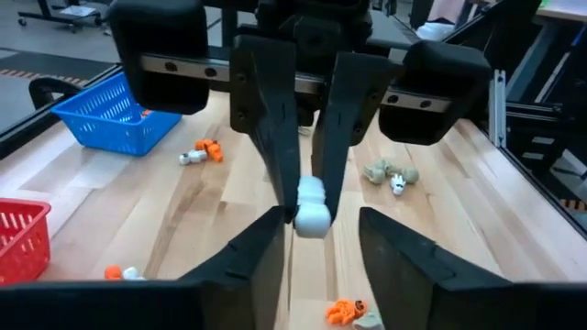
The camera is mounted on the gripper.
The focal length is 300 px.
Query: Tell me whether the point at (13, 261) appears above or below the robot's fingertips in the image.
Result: below
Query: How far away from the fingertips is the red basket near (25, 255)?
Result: 25.0 cm
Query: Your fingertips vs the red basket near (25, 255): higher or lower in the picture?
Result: higher
